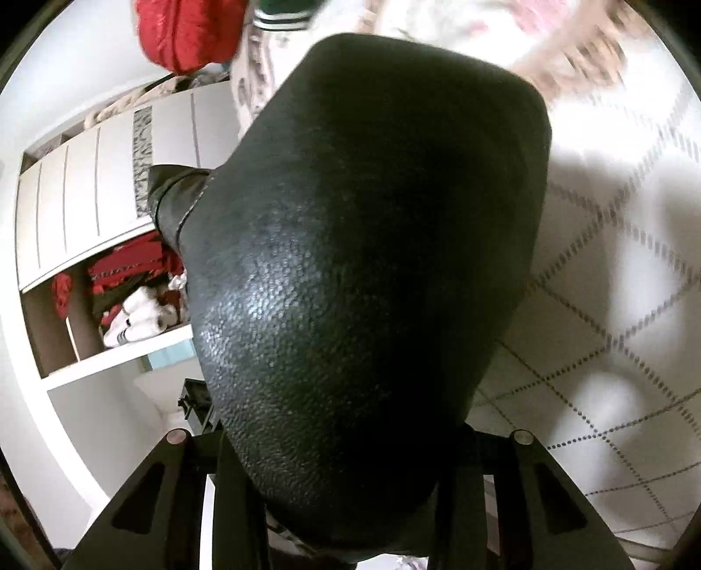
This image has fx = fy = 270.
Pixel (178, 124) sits 129.0 centimetres from the camera.
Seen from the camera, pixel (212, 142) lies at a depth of 140.1 centimetres.
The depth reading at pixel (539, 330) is 16.5 centimetres.
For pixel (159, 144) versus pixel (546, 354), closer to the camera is pixel (546, 354).
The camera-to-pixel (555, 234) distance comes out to 13.4 centimetres.
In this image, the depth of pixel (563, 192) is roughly 11.7 centimetres.
